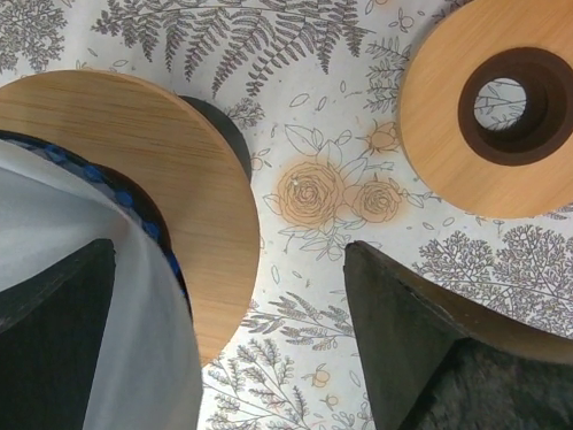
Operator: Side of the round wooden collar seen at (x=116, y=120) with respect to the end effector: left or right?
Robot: left
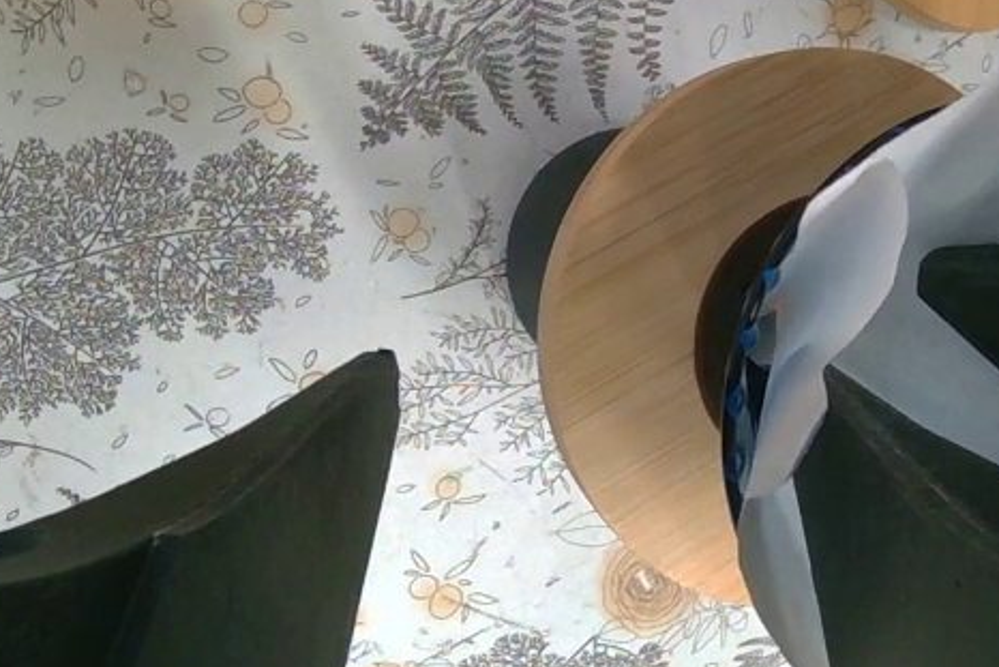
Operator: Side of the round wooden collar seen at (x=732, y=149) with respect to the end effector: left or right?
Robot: right
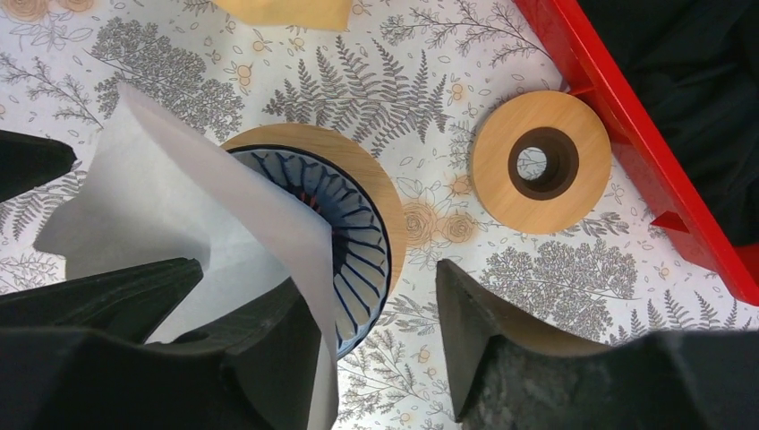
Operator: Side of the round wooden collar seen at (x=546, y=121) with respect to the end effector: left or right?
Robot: right
